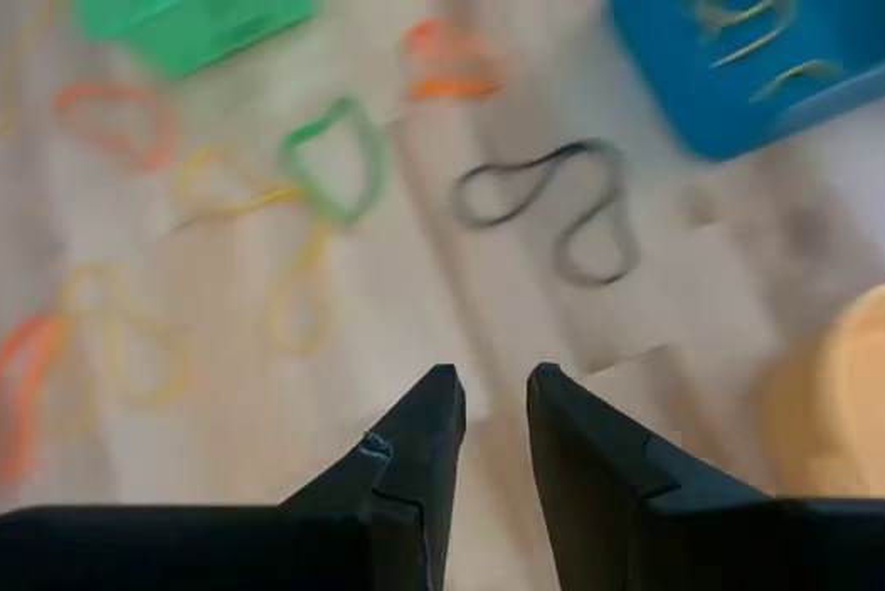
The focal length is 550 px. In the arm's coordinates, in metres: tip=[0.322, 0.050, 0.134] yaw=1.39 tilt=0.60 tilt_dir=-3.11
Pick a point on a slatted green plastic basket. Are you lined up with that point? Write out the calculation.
Slatted green plastic basket: at (180, 32)
Spot straight below the gripper: (518, 410)
Error right in the image ≈ -0.165 m
Error up in the image ≈ 0.187 m
Image right, in the arm's axes = (cos(yaw), sin(yaw)) = (cos(1.39), sin(1.39)) = (0.180, 0.984)
Image up, in the arm's axes = (-sin(yaw), cos(yaw)) = (-0.984, 0.180)
Move = error right × image right + error up × image up = -0.165 × (0.180, 0.984) + 0.187 × (-0.984, 0.180) = (-0.214, -0.129) m
Goal = tip + move = (0.322, 0.050) + (-0.214, -0.129) = (0.108, -0.079) m
Length of the move = √((-0.214)² + (-0.129)²) = 0.250 m
Lined up (within 0.02 m)? 0.250 ≥ 0.02, so no
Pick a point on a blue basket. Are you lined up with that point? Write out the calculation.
Blue basket: at (739, 125)
Spot straight below the gripper: (518, 410)
Error right in the image ≈ 0.093 m
Error up in the image ≈ 0.113 m
Image right, in the arm's axes = (cos(yaw), sin(yaw)) = (cos(1.39), sin(1.39)) = (0.180, 0.984)
Image up, in the arm's axes = (-sin(yaw), cos(yaw)) = (-0.984, 0.180)
Move = error right × image right + error up × image up = 0.093 × (0.180, 0.984) + 0.113 × (-0.984, 0.180) = (-0.094, 0.112) m
Goal = tip + move = (0.322, 0.050) + (-0.094, 0.112) = (0.228, 0.162) m
Length of the move = √((-0.094)² + 0.112²) = 0.146 m
Lined up (within 0.02 m)? 0.146 ≥ 0.02, so no
